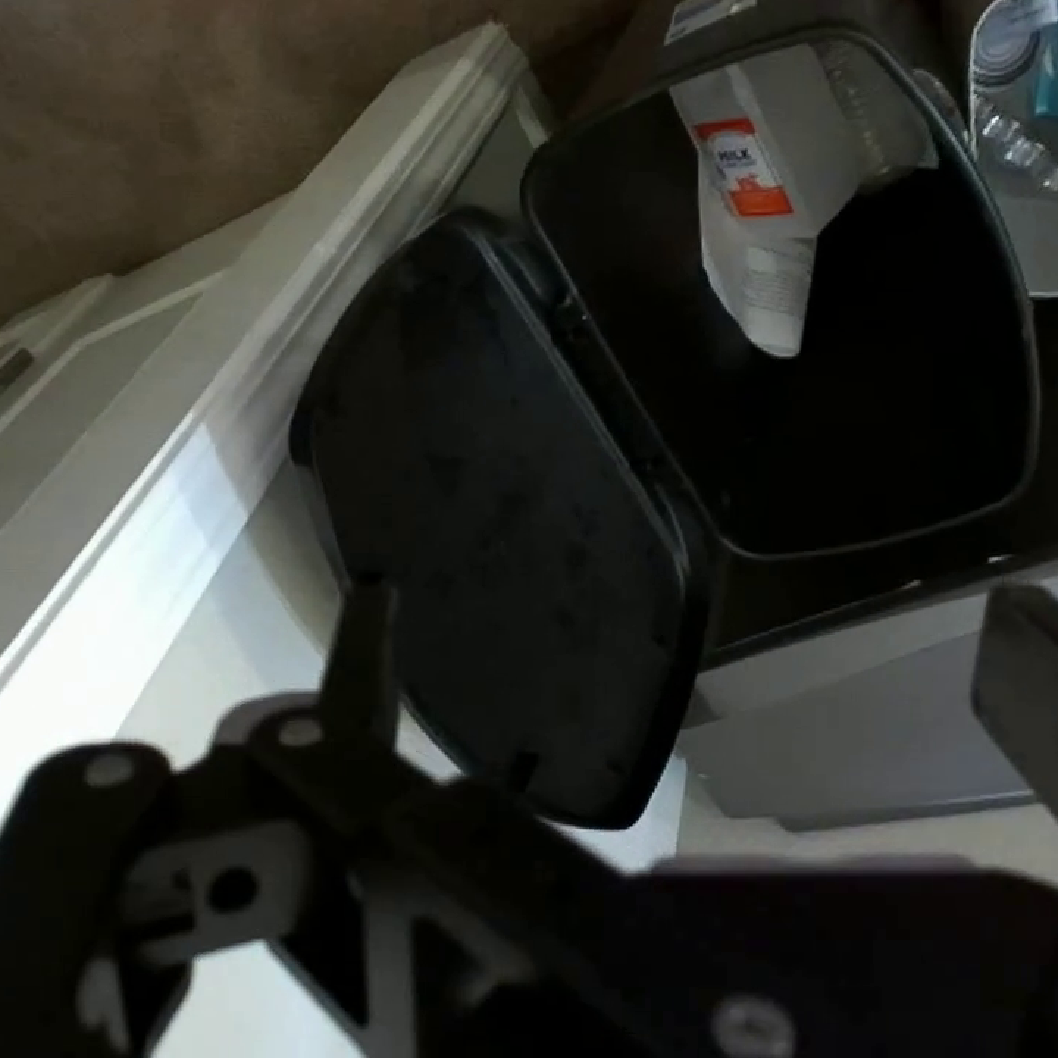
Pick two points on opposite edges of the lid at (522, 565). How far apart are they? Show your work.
Real size ≈ 40.4 cm
Opposite edges: (364, 289), (651, 790)
Size in pixels = √((651 − 364)² + (790 − 289)²) = 577 px
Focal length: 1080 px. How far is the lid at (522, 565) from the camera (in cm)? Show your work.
Depth = focal length × real size / size in pixels = 1080 × 40.4 / 577 = 75.6 cm
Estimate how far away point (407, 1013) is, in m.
0.100
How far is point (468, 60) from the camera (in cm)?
109.9
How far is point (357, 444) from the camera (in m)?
0.625
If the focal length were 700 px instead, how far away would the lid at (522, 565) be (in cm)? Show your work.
Depth = focal length × real size / size in pixels = 700 × 40.4 / 577 = 49.0 cm
